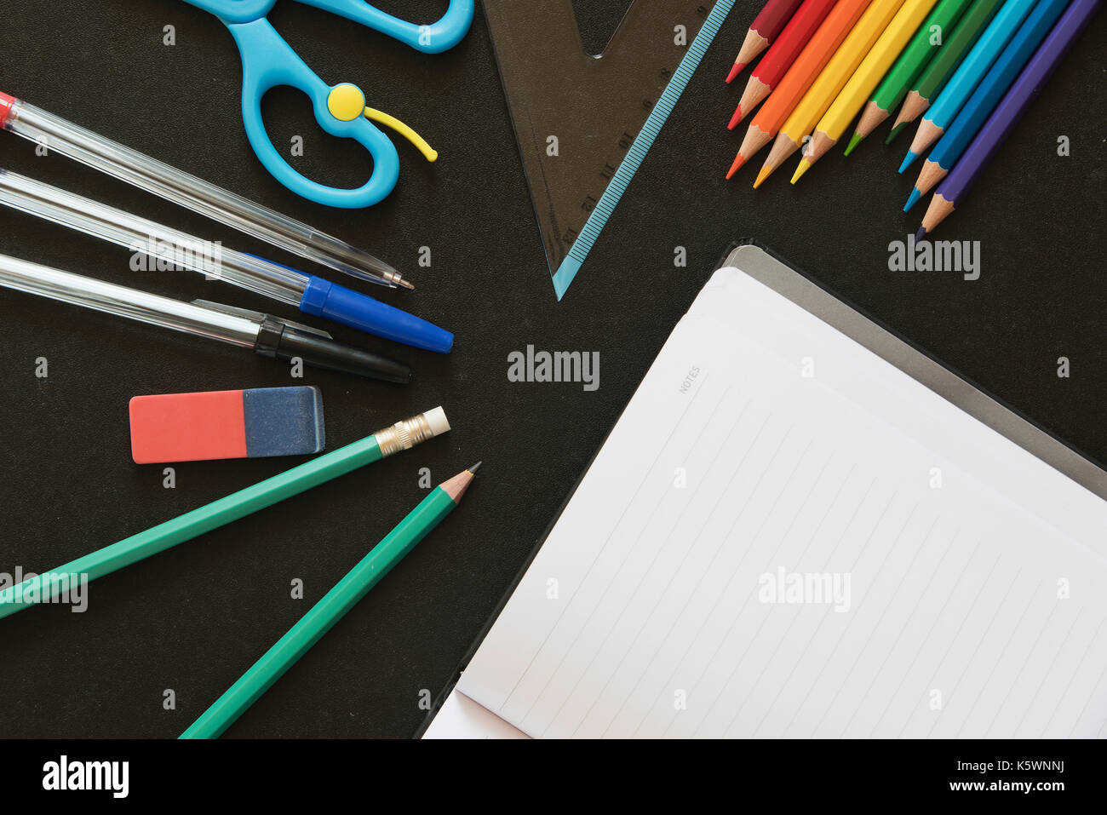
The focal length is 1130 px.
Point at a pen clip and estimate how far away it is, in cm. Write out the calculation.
Location: (259, 317)
Edge pixels: (192, 301), (333, 338)
Size in the image = sqrt((333 - 192)^2 + (338 - 301)^2) = 146 px
True size ≈ 3.8 cm
Depth = focal length * true size / size in the image = 1130 * 3.8 / 146 = 29.4 cm
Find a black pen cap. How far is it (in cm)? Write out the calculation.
Location: (327, 353)
Edge pixels: (258, 334), (410, 376)
Size in the image = sqrt((410 - 258)^2 + (376 - 334)^2) = 158 px
True size ≈ 4.2 cm
Depth = focal length * true size / size in the image = 1130 * 4.2 / 158 = 30.0 cm
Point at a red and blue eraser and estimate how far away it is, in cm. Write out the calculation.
Location: (226, 424)
Edge pixels: (131, 431), (321, 417)
Size in the image = sqrt((321 - 131)^2 + (431 - 417)^2) = 191 px
True size ≈ 5.0 cm
Depth = focal length * true size / size in the image = 1130 * 5.0 / 191 = 29.6 cm
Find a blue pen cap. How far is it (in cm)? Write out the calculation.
Location: (372, 316)
Edge pixels: (303, 291), (453, 346)
Size in the image = sqrt((453 - 303)^2 + (346 - 291)^2) = 160 px
True size ≈ 4.1 cm
Depth = focal length * true size / size in the image = 1130 * 4.1 / 160 = 29.0 cm
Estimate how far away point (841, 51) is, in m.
0.292
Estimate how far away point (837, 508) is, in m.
0.280
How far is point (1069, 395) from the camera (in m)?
0.297
